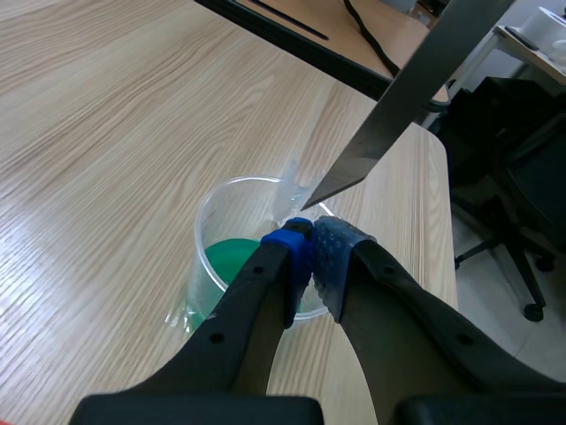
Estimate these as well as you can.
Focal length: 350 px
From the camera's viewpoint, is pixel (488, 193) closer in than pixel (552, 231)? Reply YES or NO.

NO

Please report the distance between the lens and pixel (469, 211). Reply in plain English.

I'd estimate 66.6 inches.

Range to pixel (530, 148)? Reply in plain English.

The camera is 45.7 inches from pixel (530, 148).

